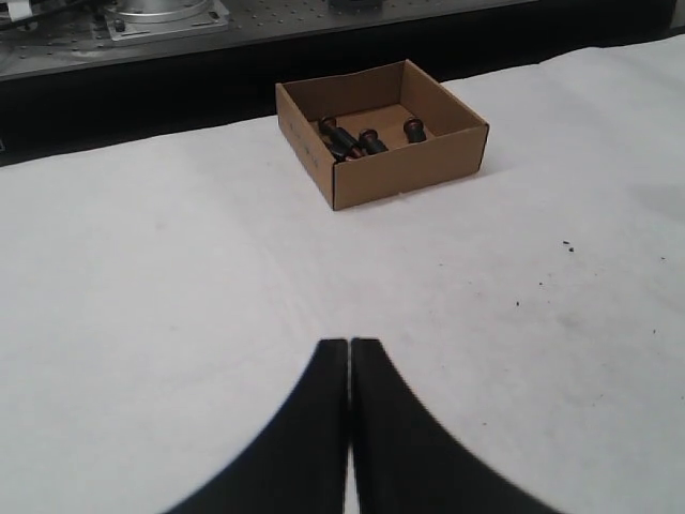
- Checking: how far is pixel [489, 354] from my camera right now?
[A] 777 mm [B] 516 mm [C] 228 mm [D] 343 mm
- [D]
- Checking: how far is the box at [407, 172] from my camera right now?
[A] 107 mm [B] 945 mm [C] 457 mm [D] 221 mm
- [C]
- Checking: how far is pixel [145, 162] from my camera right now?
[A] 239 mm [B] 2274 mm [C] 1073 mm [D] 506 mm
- [D]
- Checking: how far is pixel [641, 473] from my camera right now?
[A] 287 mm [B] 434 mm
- [A]
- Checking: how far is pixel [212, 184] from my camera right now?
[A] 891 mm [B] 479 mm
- [B]
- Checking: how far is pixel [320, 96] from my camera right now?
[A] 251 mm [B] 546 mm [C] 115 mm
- [B]
